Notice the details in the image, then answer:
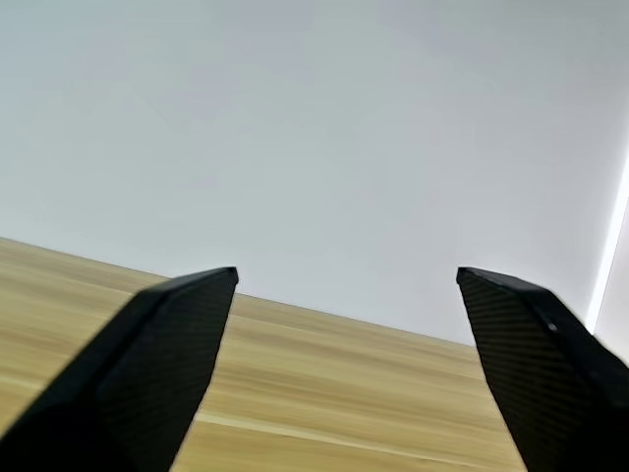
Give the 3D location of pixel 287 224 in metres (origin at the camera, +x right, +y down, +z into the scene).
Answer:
(-0.061, -0.052, 0.554)

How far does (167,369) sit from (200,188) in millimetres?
516

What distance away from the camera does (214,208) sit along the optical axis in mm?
536

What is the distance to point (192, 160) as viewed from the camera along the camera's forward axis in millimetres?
518

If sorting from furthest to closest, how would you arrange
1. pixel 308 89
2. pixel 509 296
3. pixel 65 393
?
pixel 308 89
pixel 509 296
pixel 65 393

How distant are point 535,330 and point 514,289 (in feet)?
0.036

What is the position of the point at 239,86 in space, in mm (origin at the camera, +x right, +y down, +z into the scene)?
(-137, -282, 506)

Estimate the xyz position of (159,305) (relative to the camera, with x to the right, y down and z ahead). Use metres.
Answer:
(-0.034, 0.011, 0.062)

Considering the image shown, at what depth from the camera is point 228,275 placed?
0.094 meters

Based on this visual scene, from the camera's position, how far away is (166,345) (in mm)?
63

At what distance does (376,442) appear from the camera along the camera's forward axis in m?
0.275

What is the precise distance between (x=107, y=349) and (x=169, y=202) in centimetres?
53.7

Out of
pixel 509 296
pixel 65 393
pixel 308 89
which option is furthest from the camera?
pixel 308 89

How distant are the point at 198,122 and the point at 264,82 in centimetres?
13.3

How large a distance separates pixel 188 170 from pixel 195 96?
121 millimetres

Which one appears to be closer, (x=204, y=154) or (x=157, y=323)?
(x=157, y=323)

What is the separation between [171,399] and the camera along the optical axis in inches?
2.55

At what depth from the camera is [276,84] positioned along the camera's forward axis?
0.512 meters

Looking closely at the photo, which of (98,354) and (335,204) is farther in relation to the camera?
(335,204)

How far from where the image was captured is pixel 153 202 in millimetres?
523

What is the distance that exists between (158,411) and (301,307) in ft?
1.743

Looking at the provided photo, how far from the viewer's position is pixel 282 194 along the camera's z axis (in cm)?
54.3
